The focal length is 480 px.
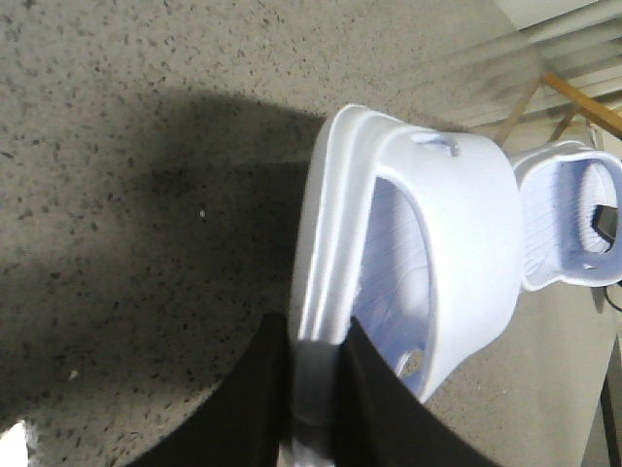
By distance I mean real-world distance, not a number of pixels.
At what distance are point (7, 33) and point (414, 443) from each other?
0.14 m

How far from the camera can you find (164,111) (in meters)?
0.17

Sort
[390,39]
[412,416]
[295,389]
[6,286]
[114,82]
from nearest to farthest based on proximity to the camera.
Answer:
[412,416] < [295,389] < [6,286] < [114,82] < [390,39]

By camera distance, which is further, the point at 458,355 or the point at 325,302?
the point at 458,355

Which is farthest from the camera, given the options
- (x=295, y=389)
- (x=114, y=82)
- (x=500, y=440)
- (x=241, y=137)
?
(x=500, y=440)

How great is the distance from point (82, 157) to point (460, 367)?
31.6cm

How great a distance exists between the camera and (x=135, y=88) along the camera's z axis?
0.16 meters

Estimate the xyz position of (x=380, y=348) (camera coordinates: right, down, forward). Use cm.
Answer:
(2.6, 5.1, 18.1)

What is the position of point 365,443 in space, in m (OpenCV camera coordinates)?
(0.008, 0.034, 0.072)

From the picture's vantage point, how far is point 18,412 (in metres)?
0.12

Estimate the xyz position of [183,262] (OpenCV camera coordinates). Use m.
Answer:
(-0.045, 0.017, 0.168)

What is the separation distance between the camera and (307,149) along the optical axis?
241 mm

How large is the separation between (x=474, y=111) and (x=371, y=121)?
402mm

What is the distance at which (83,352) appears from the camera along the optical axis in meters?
0.14

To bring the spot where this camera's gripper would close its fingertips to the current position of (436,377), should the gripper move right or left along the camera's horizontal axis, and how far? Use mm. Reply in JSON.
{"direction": "right", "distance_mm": 40}

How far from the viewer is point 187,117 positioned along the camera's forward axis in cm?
18.0

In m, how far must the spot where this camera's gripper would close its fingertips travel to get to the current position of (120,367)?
0.07

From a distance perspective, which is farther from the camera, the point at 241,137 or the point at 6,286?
the point at 241,137

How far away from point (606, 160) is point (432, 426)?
39.4 cm

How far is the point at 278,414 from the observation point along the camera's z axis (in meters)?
0.09

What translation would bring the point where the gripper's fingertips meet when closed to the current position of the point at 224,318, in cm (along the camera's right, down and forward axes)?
(-3.2, 0.6, 6.4)

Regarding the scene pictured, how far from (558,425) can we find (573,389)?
0.454ft

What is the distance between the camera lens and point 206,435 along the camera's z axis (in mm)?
66

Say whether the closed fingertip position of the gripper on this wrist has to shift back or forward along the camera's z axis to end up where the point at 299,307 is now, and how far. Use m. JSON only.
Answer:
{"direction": "back", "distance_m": 0.017}

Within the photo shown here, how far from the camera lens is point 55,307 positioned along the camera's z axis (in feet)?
0.43

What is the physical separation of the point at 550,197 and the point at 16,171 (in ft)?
1.26
